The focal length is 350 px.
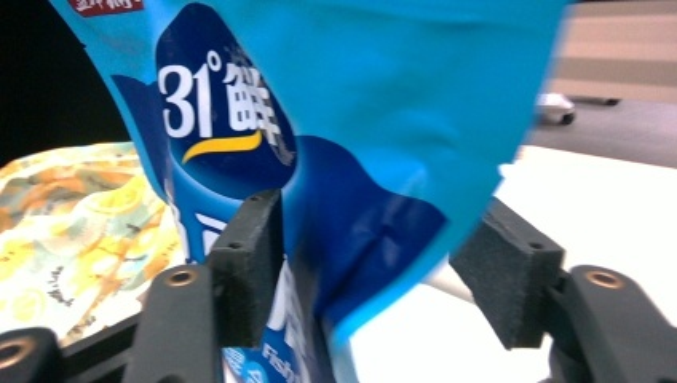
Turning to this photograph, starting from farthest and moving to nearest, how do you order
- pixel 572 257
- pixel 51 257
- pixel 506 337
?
pixel 572 257
pixel 51 257
pixel 506 337

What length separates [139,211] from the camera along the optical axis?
0.248m

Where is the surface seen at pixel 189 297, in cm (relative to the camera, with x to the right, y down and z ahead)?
(-2.6, 1.9, 6.1)

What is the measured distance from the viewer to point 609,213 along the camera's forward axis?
33.1 cm

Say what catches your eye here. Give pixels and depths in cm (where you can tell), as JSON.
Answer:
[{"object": "pouch", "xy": [360, 120]}, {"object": "fruit-print bag", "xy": [79, 222], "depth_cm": 22.9}]

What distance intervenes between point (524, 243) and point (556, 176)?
0.381 metres

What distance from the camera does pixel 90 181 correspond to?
351 millimetres

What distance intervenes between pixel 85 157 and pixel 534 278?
0.408 m

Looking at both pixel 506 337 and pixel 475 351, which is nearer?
pixel 506 337

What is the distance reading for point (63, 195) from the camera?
1.157 ft

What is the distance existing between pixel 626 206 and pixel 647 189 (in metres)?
0.043

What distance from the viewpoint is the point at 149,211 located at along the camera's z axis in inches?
9.93

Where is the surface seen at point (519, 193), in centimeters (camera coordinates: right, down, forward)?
(19.5, 0.3, 37.1)

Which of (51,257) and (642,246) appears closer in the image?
(51,257)

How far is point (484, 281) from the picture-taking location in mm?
85

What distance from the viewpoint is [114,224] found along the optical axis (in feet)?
0.778

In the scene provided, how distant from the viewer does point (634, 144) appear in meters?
1.410

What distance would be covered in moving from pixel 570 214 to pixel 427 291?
17.3cm
